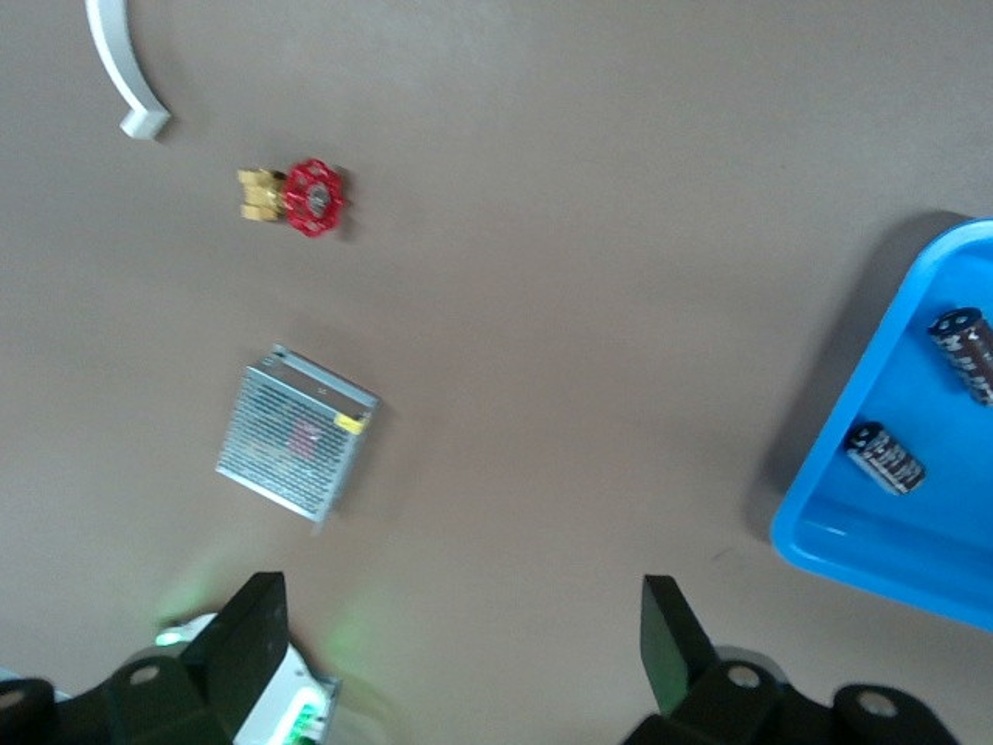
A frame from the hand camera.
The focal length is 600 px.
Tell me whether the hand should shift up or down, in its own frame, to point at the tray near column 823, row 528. down
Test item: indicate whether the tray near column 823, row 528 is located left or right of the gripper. right
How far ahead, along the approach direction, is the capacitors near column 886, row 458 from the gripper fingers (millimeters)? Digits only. 238
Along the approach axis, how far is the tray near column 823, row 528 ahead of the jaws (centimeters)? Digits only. 28.5
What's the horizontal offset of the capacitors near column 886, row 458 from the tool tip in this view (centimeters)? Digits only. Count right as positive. 26.9
